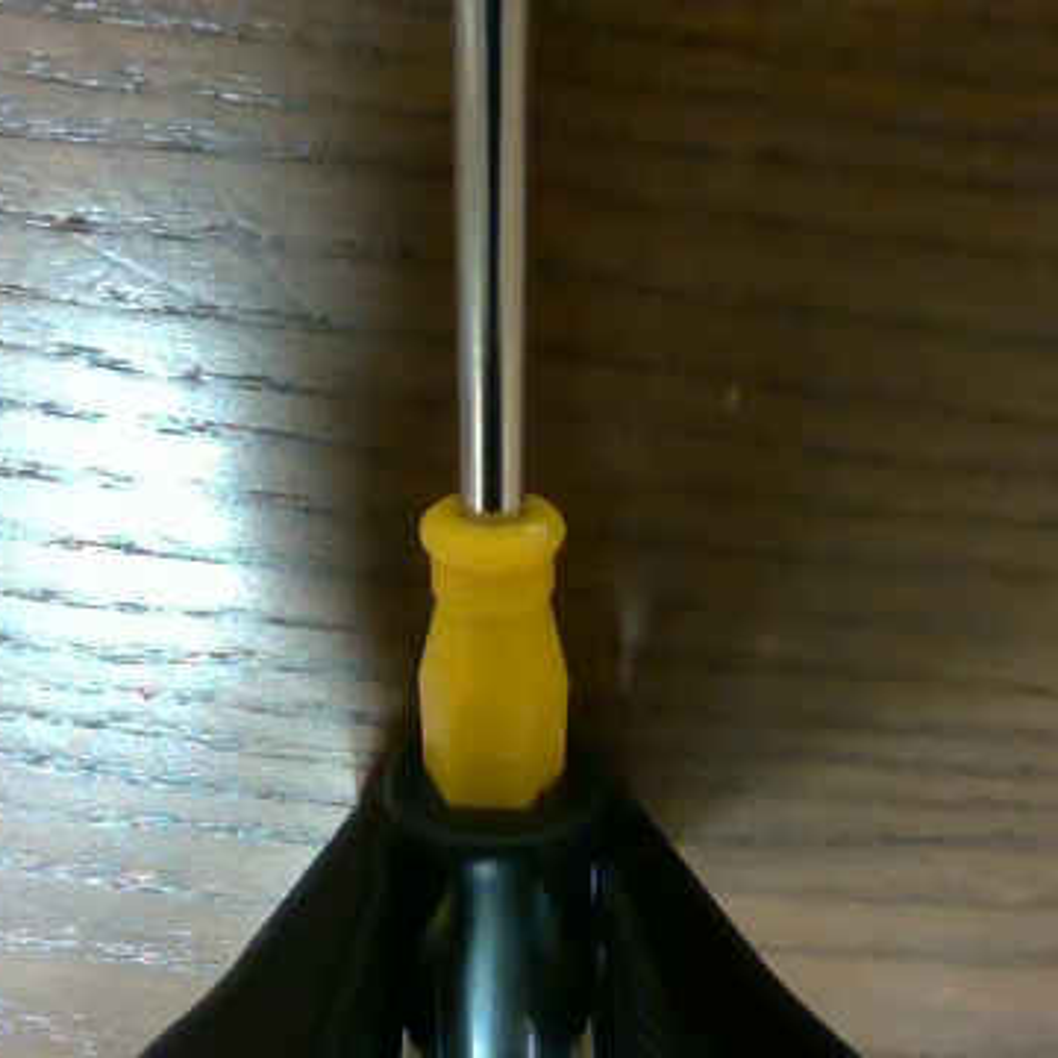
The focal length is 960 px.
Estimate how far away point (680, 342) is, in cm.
7.2
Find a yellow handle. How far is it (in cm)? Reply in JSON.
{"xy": [492, 674], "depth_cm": 7.5}
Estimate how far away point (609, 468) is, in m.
0.077
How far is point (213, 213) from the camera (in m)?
0.068
